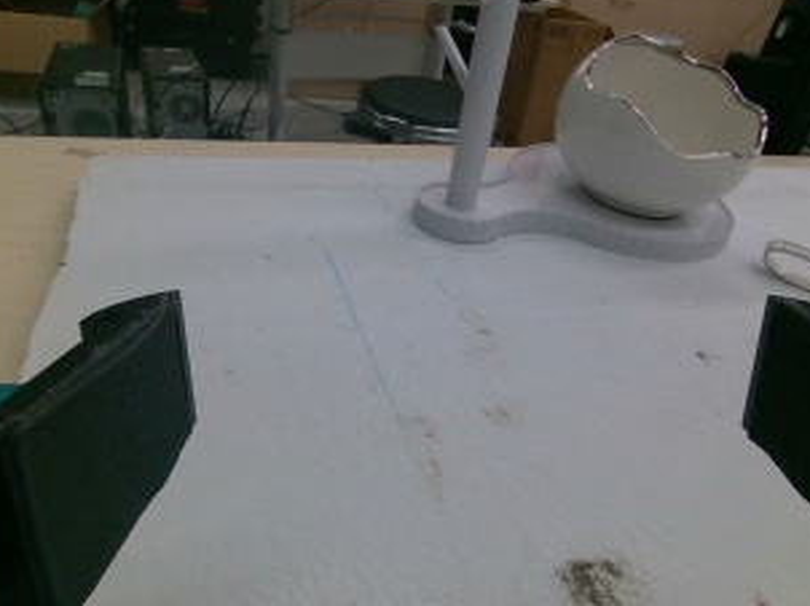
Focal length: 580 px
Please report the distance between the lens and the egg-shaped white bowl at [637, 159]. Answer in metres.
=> 0.360 m
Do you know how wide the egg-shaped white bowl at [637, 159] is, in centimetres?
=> 12.4 cm
